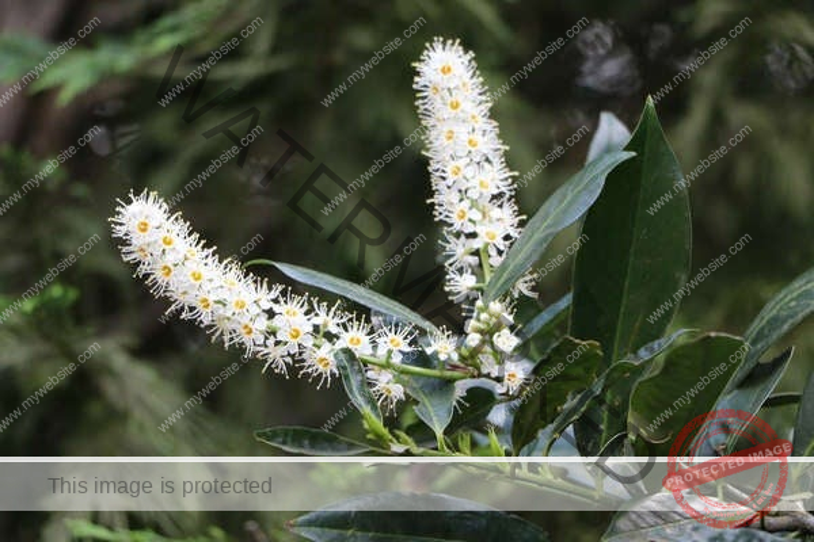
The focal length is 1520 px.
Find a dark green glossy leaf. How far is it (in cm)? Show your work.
Pixel: (632, 247)
Opposite edges: (608, 363), (651, 103)
Apparent size = √((651 - 608)² + (363 - 103)²) = 264 px
Physical size ≈ 9.2 cm
Distance from the camera = focal length × physical size / apparent size = 1520 × 9.2 / 264 = 53.0 cm
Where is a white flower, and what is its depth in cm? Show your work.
Pixel: (466, 163)
Opposite edges: (444, 41), (468, 296)
Apparent size = √((468 - 444)² + (296 - 41)²) = 256 px
Physical size ≈ 9.4 cm
Distance from the camera = focal length × physical size / apparent size = 1520 × 9.4 / 256 = 55.8 cm
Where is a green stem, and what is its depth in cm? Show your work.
Pixel: (415, 370)
Opposite edges: (360, 359), (468, 377)
Apparent size = √((468 - 360)² + (377 - 359)²) = 109 px
Physical size ≈ 3.7 cm
Distance from the camera = focal length × physical size / apparent size = 1520 × 3.7 / 109 = 51.6 cm
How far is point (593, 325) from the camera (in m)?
0.534
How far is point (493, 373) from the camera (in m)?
0.513
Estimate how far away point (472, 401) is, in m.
0.509
